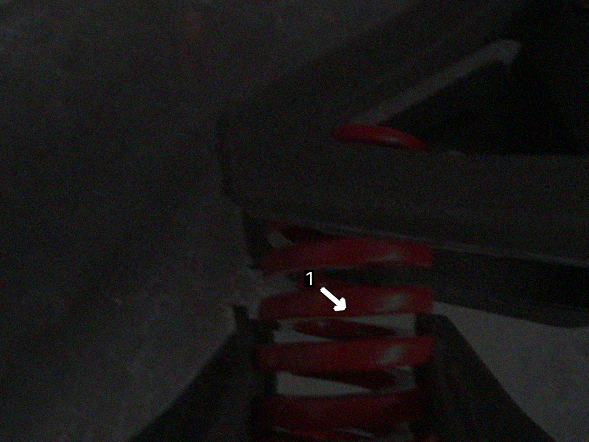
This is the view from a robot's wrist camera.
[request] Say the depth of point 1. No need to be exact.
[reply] Roughly 8 cm.
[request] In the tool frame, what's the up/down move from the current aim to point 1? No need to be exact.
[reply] Up: 2 cm.
